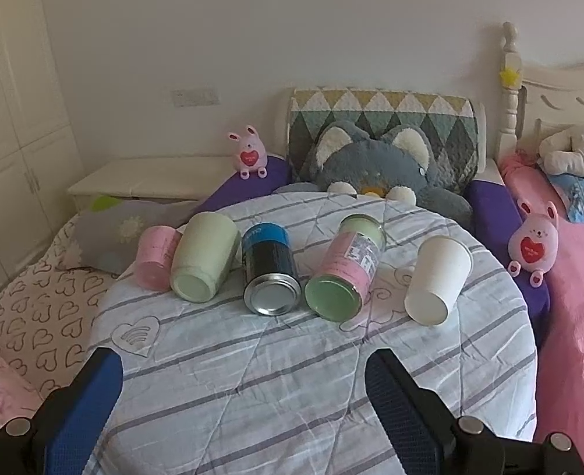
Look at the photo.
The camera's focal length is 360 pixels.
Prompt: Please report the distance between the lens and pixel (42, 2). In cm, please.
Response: 141.1

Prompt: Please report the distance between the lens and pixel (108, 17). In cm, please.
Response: 141.4

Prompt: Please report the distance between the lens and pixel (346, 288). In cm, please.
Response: 37.1

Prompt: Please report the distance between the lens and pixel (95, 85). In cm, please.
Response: 165.2

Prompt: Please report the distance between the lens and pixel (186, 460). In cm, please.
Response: 25.7

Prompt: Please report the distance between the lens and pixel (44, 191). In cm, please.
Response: 173.1

